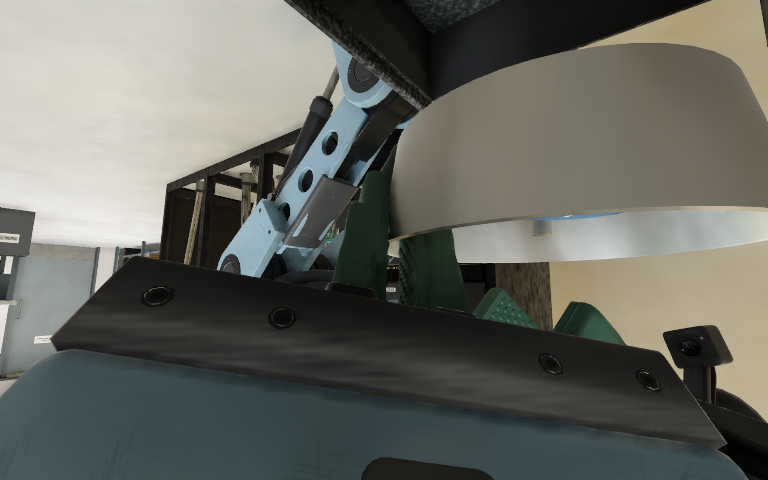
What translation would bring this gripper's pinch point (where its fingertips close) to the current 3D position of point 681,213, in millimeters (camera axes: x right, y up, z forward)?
(128, -8, 1)

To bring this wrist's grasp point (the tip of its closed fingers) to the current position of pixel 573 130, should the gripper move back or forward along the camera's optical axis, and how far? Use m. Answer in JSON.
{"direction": "back", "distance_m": 0.068}

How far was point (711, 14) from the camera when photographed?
859 millimetres

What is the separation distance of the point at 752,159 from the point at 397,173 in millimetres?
95

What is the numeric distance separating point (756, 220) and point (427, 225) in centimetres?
11.9

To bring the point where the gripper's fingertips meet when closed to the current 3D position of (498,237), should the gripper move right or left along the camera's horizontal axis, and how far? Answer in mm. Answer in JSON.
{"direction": "right", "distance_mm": 65}

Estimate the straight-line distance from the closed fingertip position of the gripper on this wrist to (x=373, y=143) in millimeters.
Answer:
325

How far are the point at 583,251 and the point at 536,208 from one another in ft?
0.45

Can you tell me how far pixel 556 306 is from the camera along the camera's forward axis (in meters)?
2.31

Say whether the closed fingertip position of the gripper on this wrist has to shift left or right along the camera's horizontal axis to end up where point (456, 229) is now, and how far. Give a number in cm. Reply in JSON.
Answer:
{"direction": "right", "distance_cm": 3.8}

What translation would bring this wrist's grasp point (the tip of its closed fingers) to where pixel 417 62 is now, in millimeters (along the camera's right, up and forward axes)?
(28, 154, 183)

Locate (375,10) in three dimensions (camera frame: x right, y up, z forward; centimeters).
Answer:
(-0.7, 19.1, 28.3)

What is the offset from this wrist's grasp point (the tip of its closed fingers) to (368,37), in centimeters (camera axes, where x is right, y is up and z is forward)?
(-1.7, 14.2, 12.1)

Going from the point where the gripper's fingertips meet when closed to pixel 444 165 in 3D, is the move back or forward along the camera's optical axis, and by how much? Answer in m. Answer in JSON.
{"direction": "back", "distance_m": 0.050}

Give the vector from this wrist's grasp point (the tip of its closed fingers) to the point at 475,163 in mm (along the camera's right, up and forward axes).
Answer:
(20, 1, -58)

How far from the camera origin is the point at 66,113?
1.39 m

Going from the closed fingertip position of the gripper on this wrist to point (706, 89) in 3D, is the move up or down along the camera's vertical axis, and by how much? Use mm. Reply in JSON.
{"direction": "up", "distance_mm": 17}

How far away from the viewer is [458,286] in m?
0.10

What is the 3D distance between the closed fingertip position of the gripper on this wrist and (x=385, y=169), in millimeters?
560

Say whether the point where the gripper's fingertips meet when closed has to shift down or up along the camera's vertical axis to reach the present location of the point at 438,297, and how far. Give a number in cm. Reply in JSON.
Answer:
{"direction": "down", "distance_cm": 3.5}
